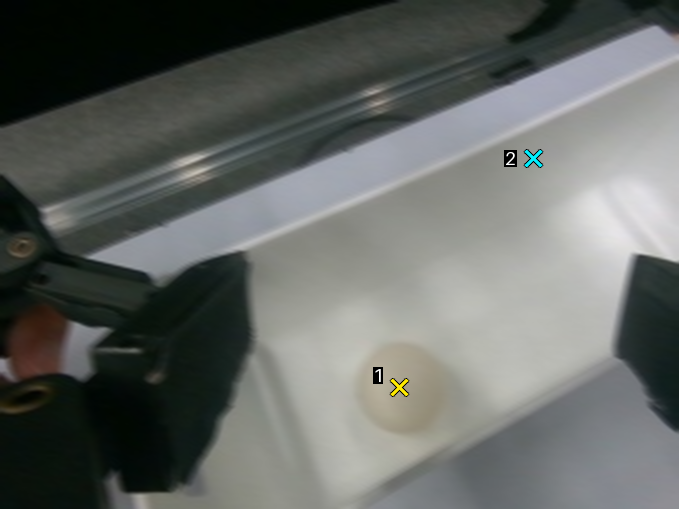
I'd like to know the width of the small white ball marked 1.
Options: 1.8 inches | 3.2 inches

1.8 inches

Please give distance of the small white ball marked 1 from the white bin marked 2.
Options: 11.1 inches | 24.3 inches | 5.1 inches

5.1 inches

